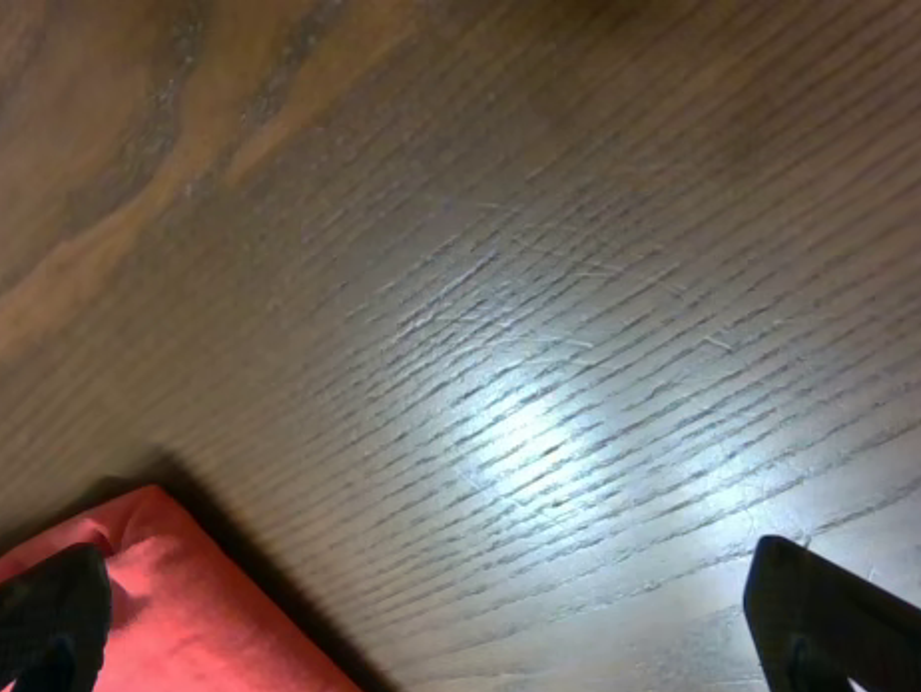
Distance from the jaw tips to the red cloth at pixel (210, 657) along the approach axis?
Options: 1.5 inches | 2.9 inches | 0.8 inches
2.9 inches
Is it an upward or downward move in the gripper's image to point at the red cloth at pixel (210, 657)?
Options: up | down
down
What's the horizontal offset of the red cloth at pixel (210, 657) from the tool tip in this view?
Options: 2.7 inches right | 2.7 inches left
2.7 inches left
